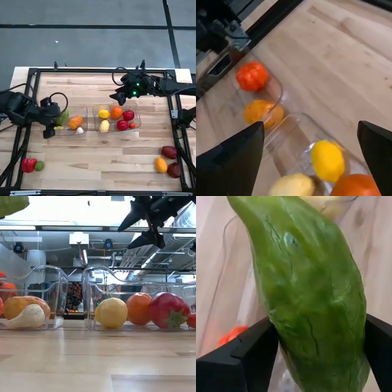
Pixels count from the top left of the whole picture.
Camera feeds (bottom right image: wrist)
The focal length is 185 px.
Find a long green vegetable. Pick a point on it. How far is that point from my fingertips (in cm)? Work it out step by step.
Where the fingertips would meet: pixel (322, 323), depth ≈ 11.0 cm
Long green vegetable: pixel (309, 295), depth ≈ 7.6 cm
Ahead = object depth − fingertip depth = 7.6 − 11.0 = -3.4 cm
Right of the fingertips ≈ -0.8 cm
Down from the fingertips ≈ -1.7 cm
Total distance = √(ahead² + right² + down²) = √((-3.4)² + (-0.8)² + (-1.7)²) = 3.9 cm
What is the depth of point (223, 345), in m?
0.067
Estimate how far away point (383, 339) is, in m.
0.080
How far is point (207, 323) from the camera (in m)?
0.321
